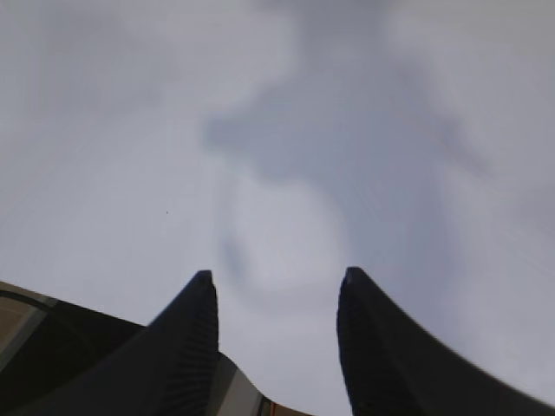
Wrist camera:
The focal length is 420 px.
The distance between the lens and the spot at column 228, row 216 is 291 mm.
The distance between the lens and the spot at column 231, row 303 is 294 mm.
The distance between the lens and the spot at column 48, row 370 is 556 mm.
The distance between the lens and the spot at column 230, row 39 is 287 mm.
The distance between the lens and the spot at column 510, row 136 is 278 mm.
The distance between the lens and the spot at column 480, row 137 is 279 mm.
